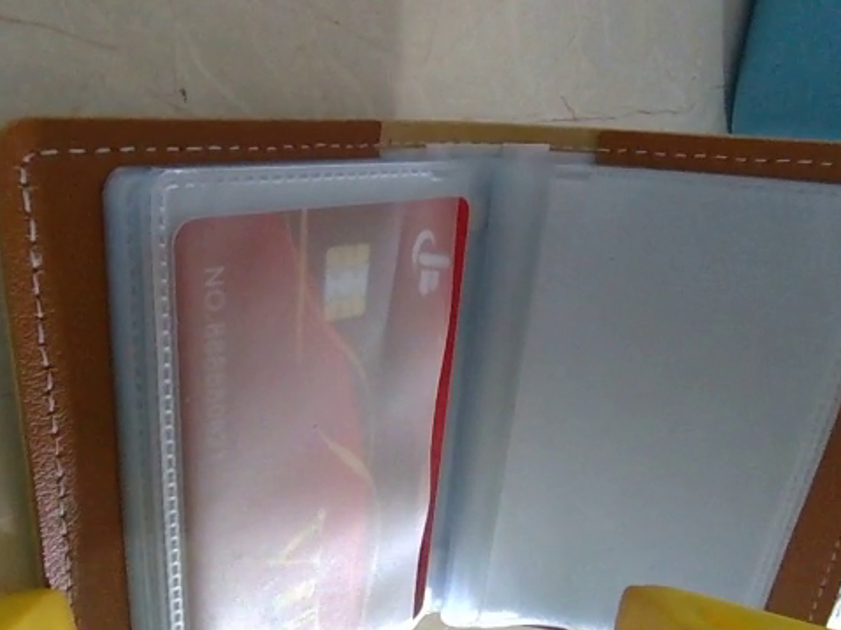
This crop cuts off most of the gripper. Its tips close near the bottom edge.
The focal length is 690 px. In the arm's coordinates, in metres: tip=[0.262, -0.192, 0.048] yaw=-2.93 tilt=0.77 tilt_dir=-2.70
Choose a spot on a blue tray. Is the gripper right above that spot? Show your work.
Blue tray: at (822, 28)
Going straight down, the gripper lands at: (265, 573)
Gap right in the image ≈ 0.175 m
Gap up in the image ≈ 0.092 m
Image right, in the arm's axes = (cos(yaw), sin(yaw)) = (cos(-2.93), sin(-2.93)) = (-0.978, -0.210)
Image up, in the arm's axes = (-sin(yaw), cos(yaw)) = (0.210, -0.978)
Move = gap right × image right + gap up × image up = 0.175 × (-0.978, -0.210) + 0.092 × (0.210, -0.978) = (-0.152, -0.127) m
Goal = tip + move = (0.262, -0.192) + (-0.152, -0.127) = (0.110, -0.319) m
Length of the move = √((-0.152)² + (-0.127)²) = 0.198 m
Lined up (within 0.02 m)? 0.198 ≥ 0.02, so no
